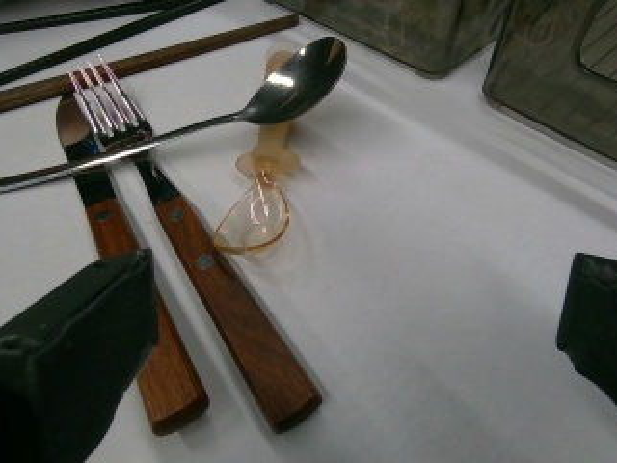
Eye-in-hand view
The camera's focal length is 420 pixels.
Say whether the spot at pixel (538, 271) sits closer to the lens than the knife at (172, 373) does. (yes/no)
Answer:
No.
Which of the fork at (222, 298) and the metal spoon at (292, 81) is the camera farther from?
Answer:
The metal spoon.
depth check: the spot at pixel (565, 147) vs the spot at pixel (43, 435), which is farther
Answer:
The spot at pixel (565, 147).
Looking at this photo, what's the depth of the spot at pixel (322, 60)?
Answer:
Around 166 mm.
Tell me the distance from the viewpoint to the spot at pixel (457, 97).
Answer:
Around 202 mm.
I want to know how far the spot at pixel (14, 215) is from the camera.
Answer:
Around 179 mm.
